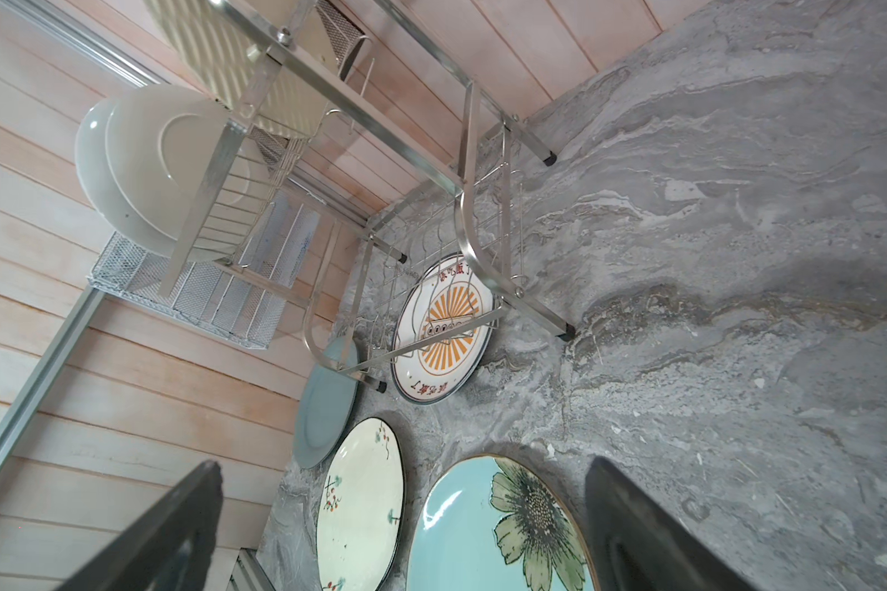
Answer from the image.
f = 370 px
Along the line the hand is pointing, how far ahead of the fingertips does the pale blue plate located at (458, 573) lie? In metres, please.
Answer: 0.131
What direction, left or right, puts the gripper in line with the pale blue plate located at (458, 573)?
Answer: right
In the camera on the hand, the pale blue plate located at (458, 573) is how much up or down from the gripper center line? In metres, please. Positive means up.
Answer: -0.304
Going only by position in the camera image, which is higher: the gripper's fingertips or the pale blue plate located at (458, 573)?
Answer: the gripper's fingertips
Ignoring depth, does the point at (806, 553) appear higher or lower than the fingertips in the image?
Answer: lower
